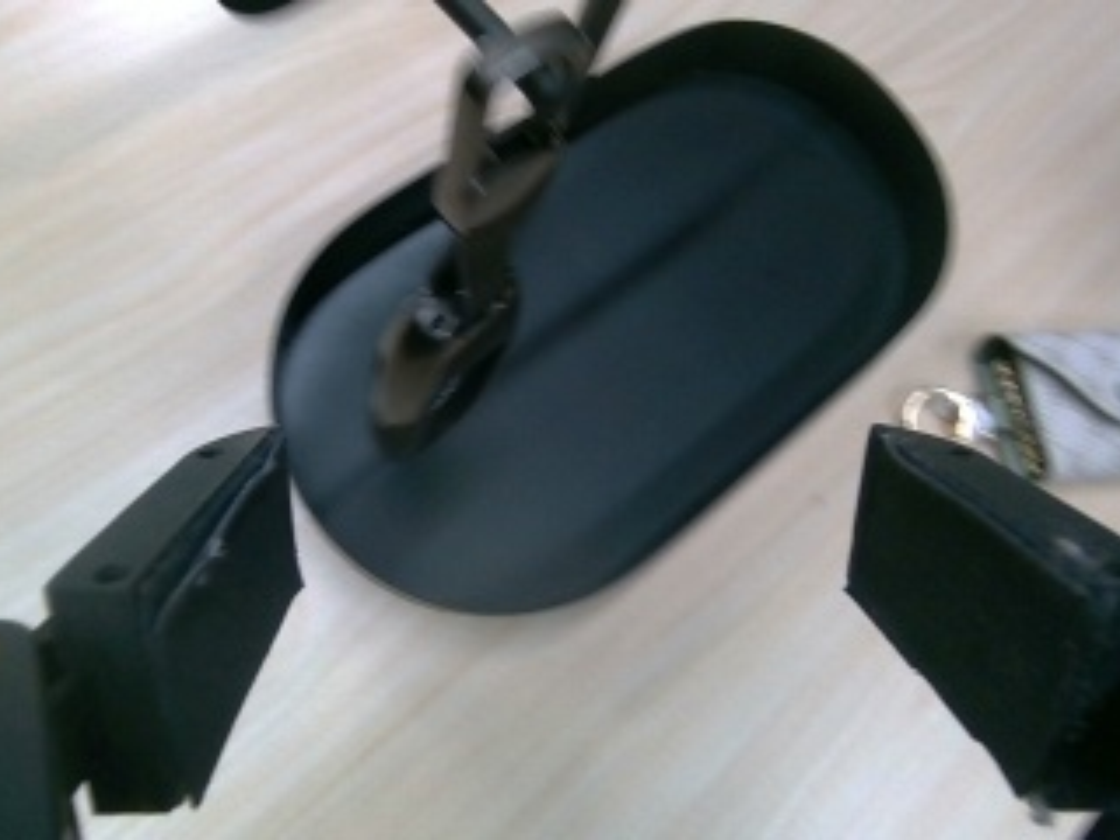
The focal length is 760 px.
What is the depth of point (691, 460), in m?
0.288
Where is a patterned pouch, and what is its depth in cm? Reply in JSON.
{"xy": [1104, 400], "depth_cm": 29.7}
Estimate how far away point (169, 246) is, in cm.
27.5
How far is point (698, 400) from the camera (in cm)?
29.5
